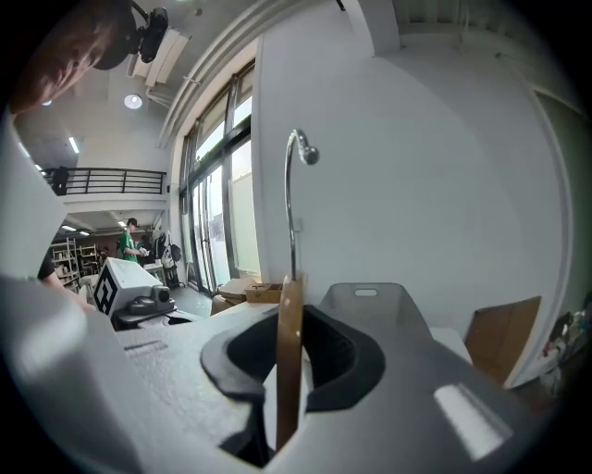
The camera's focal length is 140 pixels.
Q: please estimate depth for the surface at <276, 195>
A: around 99.7 centimetres
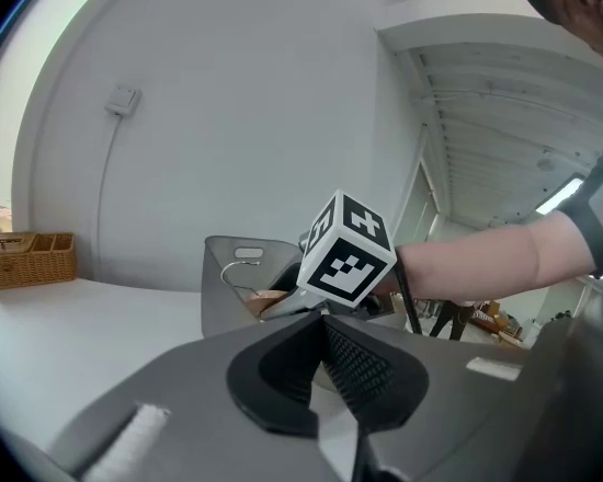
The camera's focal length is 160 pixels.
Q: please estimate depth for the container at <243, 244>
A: around 40.5 centimetres
